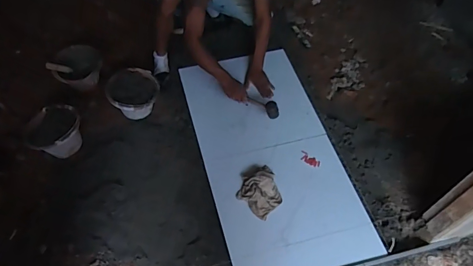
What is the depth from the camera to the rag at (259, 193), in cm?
156.0
